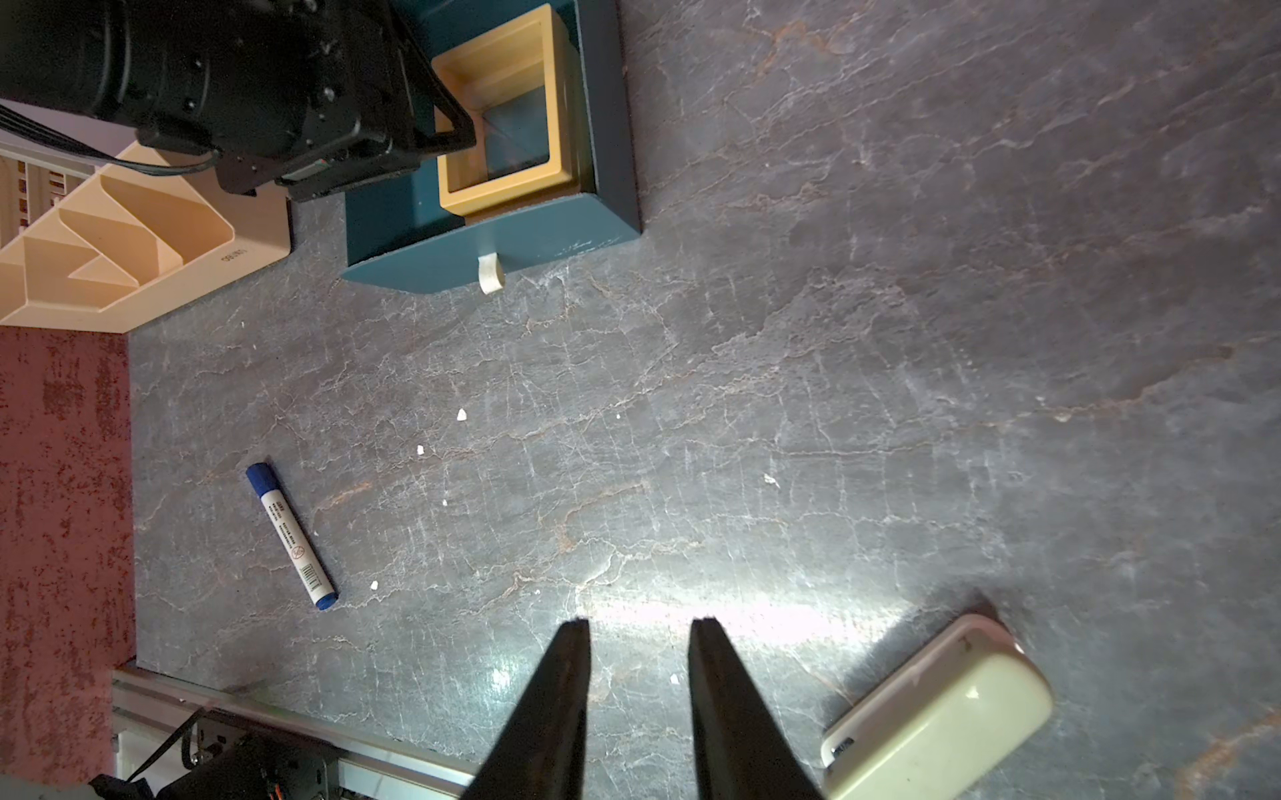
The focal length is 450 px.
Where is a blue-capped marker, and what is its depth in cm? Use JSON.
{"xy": [260, 473], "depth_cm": 40.6}
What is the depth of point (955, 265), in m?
0.213
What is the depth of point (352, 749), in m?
0.370
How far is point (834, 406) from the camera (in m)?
0.233
